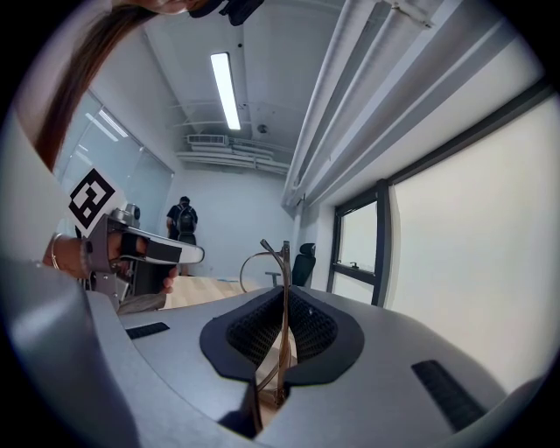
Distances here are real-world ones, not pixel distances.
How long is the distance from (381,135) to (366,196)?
2.138 ft

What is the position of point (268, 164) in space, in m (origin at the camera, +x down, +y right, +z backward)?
(-1.209, -0.351, -2.623)

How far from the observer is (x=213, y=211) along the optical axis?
2.702 metres

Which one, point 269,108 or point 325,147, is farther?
point 269,108

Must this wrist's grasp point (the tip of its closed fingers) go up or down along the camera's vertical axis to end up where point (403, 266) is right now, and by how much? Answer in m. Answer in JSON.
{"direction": "down", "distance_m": 0.277}

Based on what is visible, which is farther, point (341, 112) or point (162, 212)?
point (162, 212)

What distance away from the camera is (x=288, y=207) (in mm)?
2909

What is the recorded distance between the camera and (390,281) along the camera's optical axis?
834 millimetres

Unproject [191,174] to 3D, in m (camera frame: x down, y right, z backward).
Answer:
(-1.197, -2.324, -2.777)

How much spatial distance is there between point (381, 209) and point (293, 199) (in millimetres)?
1649

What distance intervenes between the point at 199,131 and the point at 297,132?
2.306 m

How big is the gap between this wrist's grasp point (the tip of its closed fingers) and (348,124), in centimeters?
107.2

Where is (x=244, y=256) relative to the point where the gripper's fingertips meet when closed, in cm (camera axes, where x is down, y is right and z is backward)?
(65.3, -83.1, -252.8)

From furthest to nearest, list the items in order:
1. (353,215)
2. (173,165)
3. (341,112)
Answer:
(173,165), (353,215), (341,112)

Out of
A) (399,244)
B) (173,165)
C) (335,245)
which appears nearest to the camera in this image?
(399,244)

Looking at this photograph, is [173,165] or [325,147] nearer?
[325,147]

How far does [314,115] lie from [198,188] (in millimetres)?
3003

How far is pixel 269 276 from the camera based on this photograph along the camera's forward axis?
8.653 ft

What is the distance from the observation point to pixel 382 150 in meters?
0.715

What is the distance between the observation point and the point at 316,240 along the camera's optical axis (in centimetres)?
181.6

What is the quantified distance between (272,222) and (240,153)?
5.235 ft

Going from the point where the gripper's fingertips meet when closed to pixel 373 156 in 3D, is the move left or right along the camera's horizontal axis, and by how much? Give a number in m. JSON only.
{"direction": "right", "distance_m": 0.661}

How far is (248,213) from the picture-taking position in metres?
2.791

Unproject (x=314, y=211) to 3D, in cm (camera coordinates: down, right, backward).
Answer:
(-18.6, 47.8, -210.8)

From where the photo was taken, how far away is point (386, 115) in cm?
61.4

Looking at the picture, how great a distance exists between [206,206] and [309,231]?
226.2cm

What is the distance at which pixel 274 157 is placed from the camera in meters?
2.663
